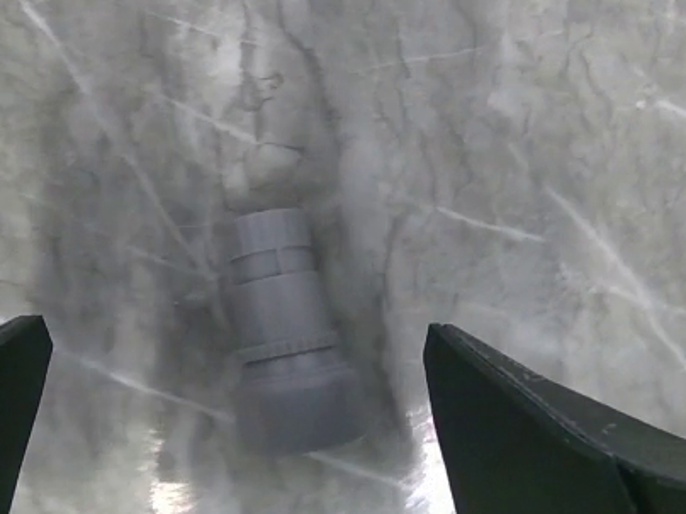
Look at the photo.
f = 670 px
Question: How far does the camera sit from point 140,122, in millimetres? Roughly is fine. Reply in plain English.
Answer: About 179 mm from the camera.

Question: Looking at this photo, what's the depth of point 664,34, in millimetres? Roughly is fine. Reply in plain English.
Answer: Roughly 198 mm.

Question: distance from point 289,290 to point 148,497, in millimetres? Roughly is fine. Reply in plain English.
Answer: Approximately 70 mm.

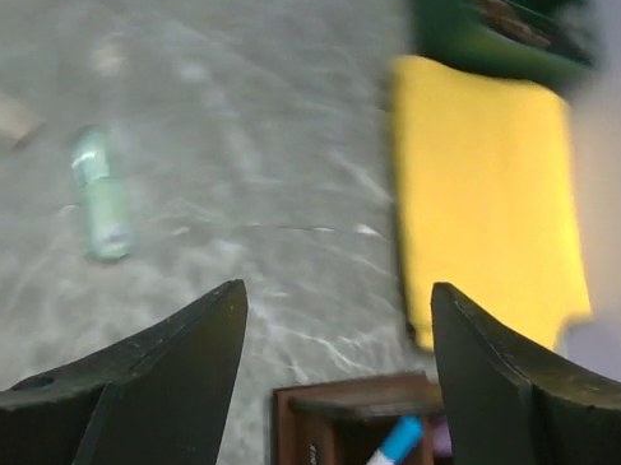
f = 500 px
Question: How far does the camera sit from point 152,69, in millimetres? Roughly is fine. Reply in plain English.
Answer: About 371 mm from the camera.

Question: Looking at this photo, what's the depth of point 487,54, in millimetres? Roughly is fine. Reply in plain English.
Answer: Roughly 495 mm.

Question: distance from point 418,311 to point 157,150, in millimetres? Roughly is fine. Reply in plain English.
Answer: Approximately 242 mm.

